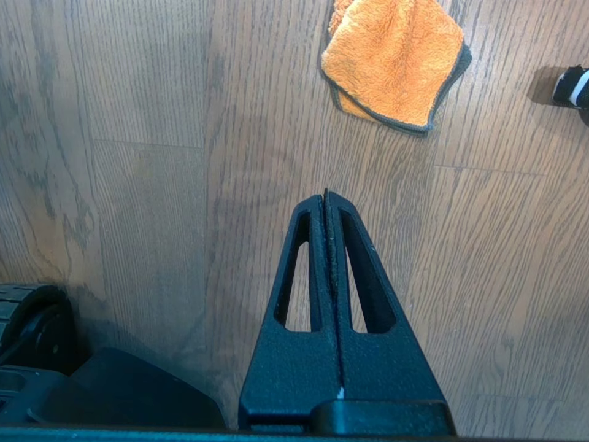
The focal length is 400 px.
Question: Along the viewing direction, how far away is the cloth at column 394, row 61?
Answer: 36.3 cm

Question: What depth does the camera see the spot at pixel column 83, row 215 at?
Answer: 47.6 cm

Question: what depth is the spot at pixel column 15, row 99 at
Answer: 42.9 cm

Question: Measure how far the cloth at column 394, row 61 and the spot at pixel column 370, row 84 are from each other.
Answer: 3.0 cm

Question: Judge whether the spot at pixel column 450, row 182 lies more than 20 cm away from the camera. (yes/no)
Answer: yes

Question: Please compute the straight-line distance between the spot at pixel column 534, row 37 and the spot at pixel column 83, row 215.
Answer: 53.0 cm

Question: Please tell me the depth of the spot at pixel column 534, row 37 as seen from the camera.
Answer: 38.5 cm

